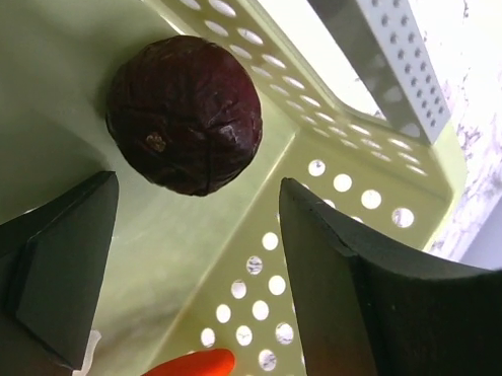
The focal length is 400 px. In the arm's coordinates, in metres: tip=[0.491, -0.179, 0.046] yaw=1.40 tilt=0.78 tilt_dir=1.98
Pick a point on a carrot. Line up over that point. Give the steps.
Carrot: pixel (214, 360)
Where the gripper would land: (161, 163)
Gap right in the image ≈ -0.003 m
Gap up in the image ≈ -0.084 m
Image right, in the arm's axes = (cos(yaw), sin(yaw)) = (cos(1.40), sin(1.40)) = (0.170, 0.985)
Image up, in the arm's axes = (-sin(yaw), cos(yaw)) = (-0.985, 0.170)
Move = gap right × image right + gap up × image up = -0.003 × (0.170, 0.985) + (-0.084) × (-0.985, 0.170) = (0.082, -0.017) m
Goal = tip + move = (0.491, -0.179) + (0.082, -0.017) = (0.573, -0.196) m
Distance to move = √(0.082² + (-0.017)²) = 0.084 m
Lined up before the move (within 0.02 m)? 0.084 ≥ 0.02, so no
